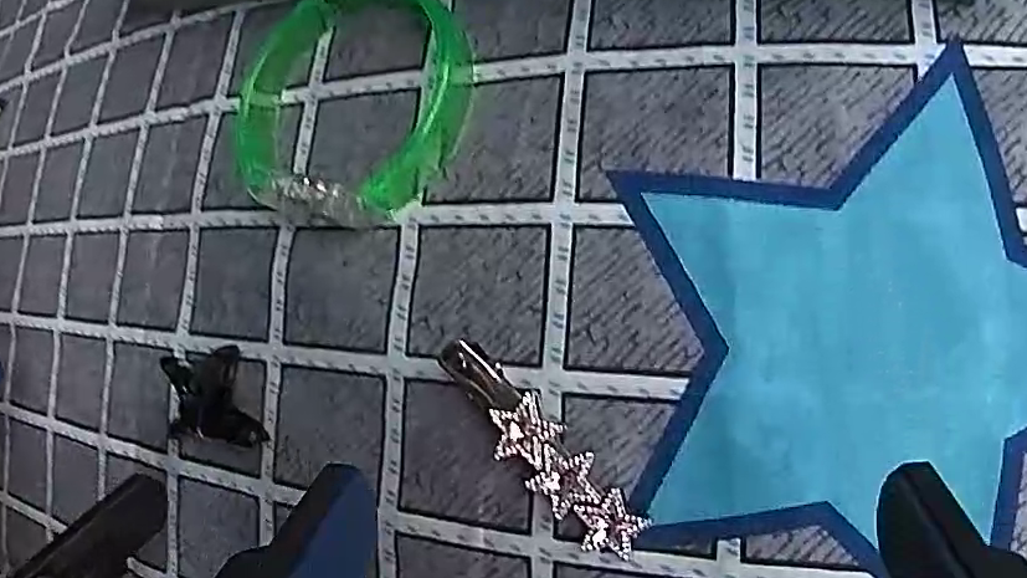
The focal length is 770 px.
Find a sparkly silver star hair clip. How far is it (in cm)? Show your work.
Location: (530, 439)
Endpoints: (442, 349), (631, 547)
Size in the image = sqrt((631 - 442)**2 + (547 - 349)**2) = 274 px
Actual size ~ 6.2 cm
Distance from the camera = focal length * actual size / size in the image = 770 * 6.2 / 274 = 17.4 cm
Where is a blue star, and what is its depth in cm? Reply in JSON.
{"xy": [876, 321], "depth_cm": 15.6}
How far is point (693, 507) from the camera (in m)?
0.161
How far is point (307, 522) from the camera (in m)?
0.092
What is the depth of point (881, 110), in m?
0.164
